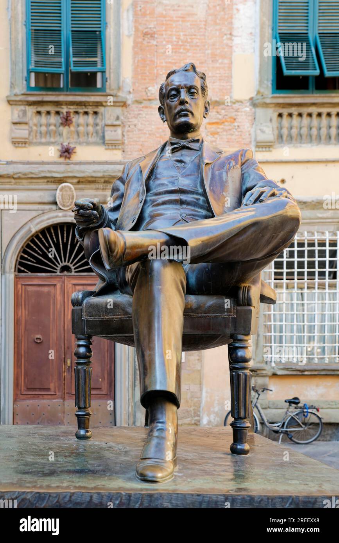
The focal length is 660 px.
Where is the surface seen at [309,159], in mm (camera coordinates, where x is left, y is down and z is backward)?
(-2020, -1606, -9477)

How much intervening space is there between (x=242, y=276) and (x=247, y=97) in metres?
7.50

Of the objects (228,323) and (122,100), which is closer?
(228,323)

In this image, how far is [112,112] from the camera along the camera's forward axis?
31.3ft

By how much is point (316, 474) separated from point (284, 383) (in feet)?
24.1

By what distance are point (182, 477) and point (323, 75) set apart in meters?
8.66

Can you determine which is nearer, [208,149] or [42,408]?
[208,149]

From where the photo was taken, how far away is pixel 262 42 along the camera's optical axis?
9.64m

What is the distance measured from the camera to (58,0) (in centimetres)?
970

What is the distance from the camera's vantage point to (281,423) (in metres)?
9.21

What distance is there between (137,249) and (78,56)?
26.0 ft

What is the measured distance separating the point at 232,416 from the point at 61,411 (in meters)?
7.18

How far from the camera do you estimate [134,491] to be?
2.02m

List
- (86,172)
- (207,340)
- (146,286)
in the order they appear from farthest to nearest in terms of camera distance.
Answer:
(86,172) > (207,340) > (146,286)

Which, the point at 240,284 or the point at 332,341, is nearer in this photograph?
the point at 240,284

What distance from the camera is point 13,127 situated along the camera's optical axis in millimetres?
9461

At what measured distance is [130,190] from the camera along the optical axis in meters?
3.16

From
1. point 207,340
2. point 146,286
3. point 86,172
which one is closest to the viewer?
point 146,286

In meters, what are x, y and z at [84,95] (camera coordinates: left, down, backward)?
(1.22, -2.54, -9.48)

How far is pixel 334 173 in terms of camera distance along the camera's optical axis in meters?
9.53

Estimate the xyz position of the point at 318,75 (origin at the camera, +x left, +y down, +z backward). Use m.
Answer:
(-2.20, -2.90, -9.71)

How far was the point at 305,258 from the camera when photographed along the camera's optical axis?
376 inches

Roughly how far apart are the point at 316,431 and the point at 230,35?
590 cm
